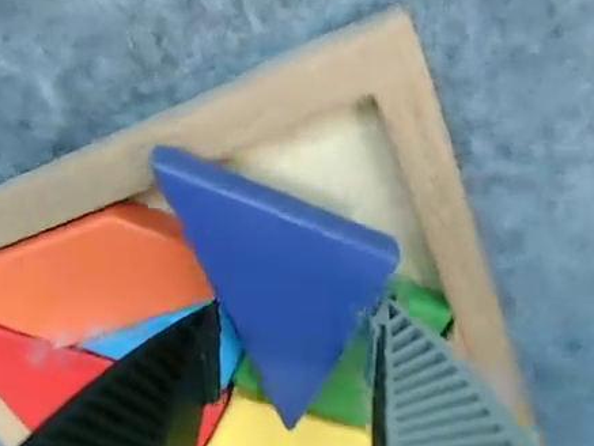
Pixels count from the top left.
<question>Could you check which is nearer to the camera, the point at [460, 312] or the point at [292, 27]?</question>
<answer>The point at [292, 27]</answer>
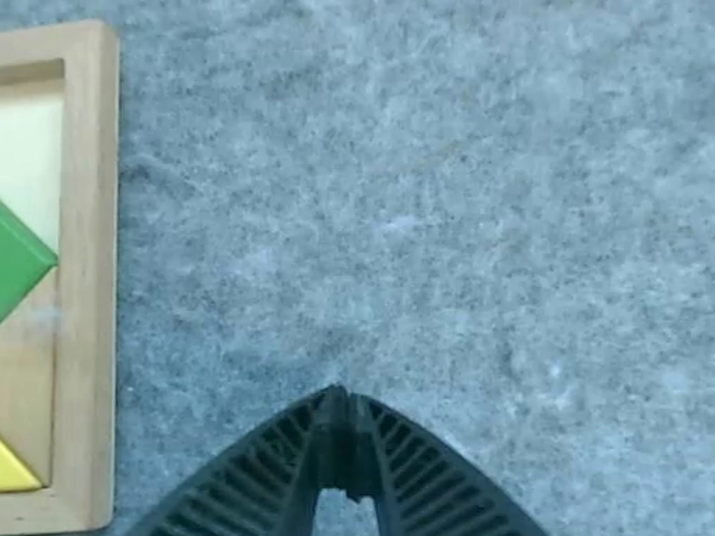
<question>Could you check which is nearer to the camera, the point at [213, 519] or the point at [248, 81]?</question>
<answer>The point at [213, 519]</answer>
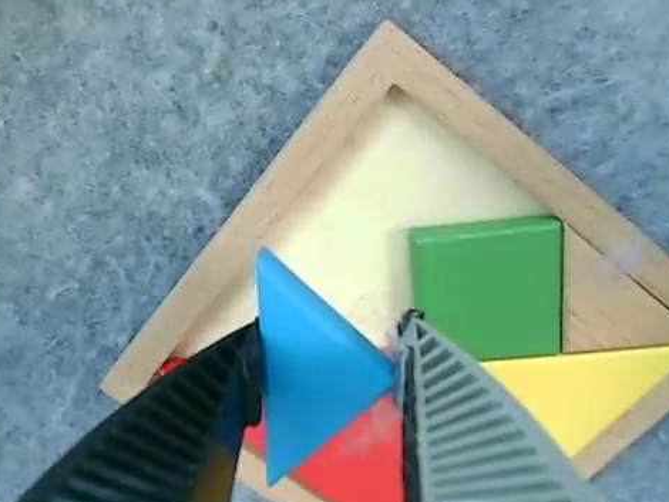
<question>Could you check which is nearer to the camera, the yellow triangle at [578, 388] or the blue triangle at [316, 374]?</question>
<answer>The blue triangle</answer>
